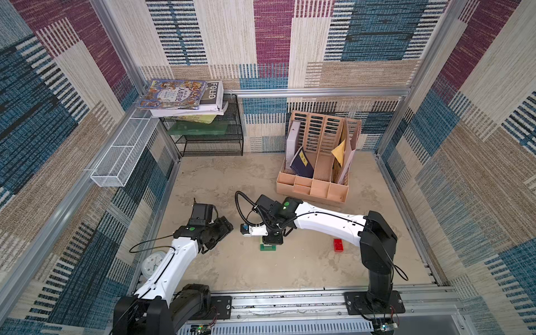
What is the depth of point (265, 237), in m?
0.724
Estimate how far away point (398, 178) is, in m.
1.106
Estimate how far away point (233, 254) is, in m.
0.873
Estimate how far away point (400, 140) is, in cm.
107.8
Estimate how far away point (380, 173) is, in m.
1.142
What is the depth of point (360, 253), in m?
0.481
